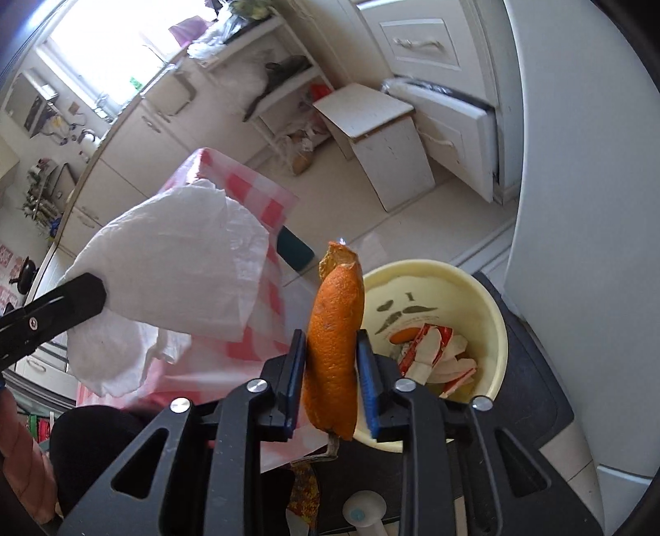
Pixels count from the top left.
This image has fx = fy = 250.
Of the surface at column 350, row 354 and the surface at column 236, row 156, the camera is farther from the surface at column 236, row 156.
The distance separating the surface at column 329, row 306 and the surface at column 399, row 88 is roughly 58.7 cm.
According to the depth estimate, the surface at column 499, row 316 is 20.9 cm from the camera.
